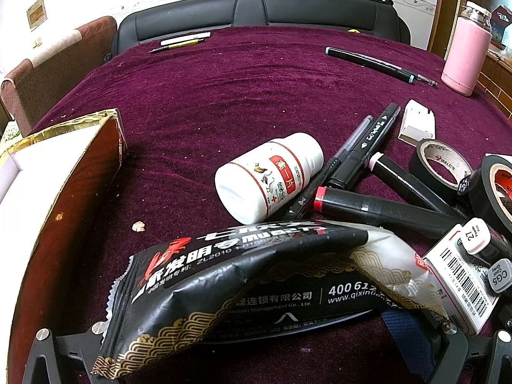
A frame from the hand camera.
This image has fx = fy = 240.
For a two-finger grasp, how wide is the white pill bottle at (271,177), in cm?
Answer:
Roughly 3.2 cm.
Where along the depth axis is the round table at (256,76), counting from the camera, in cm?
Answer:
It's roughly 25.0 cm from the lens.
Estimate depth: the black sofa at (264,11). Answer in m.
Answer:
Around 0.944 m.
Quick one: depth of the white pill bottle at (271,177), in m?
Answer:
0.110 m or so.
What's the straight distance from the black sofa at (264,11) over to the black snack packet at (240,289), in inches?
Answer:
About 55.4 in, straight-line.
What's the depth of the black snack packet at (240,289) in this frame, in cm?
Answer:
Roughly 6.6 cm from the viewpoint.
